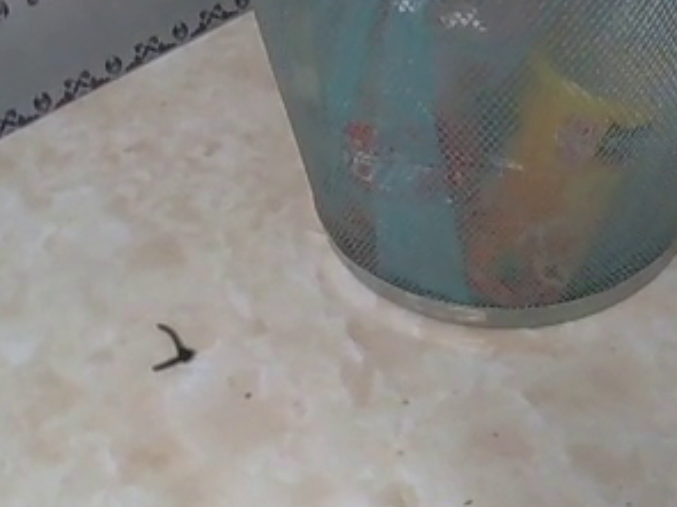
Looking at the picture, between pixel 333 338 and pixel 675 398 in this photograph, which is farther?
pixel 333 338

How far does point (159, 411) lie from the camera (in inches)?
17.46

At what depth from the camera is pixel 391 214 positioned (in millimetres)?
400

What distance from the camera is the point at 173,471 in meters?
0.421

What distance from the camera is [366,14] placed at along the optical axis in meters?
0.313

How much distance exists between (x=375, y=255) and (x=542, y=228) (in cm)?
9.1

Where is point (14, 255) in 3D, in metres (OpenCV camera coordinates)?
(-0.179, 0.001, 0.529)

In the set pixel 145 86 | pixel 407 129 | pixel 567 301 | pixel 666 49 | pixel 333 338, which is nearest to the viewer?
pixel 666 49

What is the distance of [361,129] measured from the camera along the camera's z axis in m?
0.365

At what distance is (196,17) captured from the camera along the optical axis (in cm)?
73.5

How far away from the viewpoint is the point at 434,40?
1.020 ft

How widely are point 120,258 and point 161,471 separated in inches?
5.52

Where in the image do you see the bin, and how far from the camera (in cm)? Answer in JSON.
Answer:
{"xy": [499, 69], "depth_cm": 31.6}

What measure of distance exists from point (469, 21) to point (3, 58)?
451 mm

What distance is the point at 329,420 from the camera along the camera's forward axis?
426 mm

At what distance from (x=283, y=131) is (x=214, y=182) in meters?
0.056

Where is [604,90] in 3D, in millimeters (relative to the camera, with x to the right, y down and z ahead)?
(99, -61, 327)

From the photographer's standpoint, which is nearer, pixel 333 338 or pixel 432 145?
pixel 432 145
